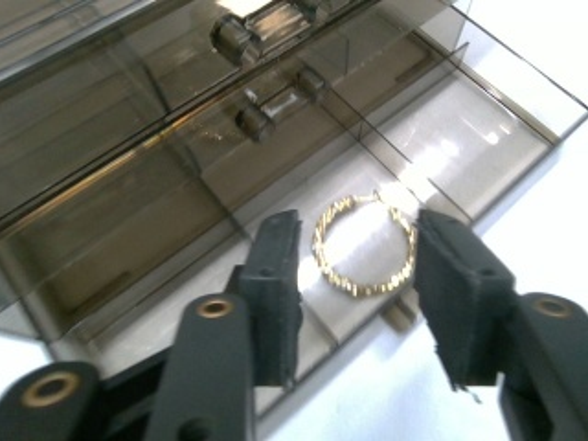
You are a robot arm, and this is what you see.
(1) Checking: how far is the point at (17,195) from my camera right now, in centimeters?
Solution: Looks like 10.3 cm.
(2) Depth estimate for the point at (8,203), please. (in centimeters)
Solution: About 10.3 cm.
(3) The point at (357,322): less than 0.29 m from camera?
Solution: yes
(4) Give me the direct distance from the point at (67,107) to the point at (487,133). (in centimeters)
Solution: Just about 17.9 cm.
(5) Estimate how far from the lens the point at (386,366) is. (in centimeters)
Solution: Around 15.2 cm.
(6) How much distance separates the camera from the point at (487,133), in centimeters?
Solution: 19.2 cm from the camera.
